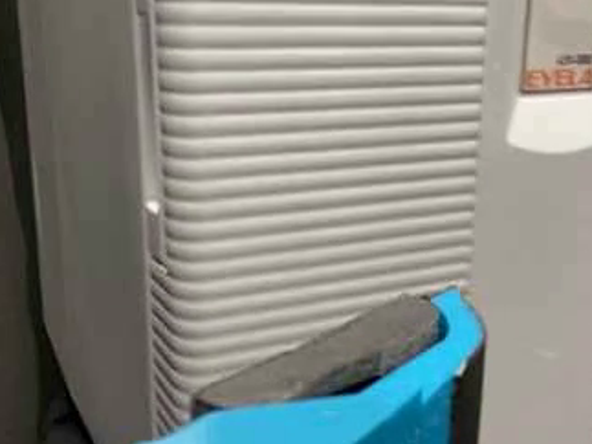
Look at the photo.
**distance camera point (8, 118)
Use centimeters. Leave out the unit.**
78.2

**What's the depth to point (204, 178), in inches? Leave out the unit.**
11.0

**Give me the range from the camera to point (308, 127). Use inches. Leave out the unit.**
11.3

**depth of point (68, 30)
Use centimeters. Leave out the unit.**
38.4

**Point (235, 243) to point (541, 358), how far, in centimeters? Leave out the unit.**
15.7

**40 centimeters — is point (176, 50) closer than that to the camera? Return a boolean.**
True

